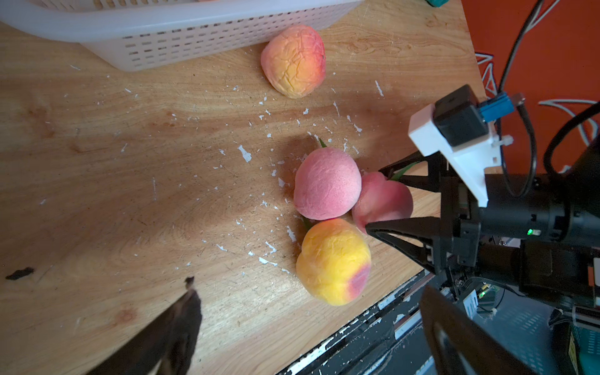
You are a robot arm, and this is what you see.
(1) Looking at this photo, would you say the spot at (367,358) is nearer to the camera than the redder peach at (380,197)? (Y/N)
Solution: N
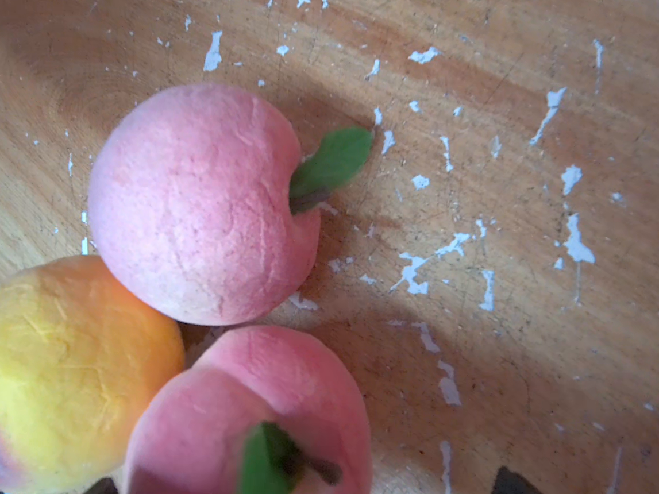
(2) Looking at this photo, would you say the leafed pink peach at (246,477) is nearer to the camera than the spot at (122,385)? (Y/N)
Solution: Y
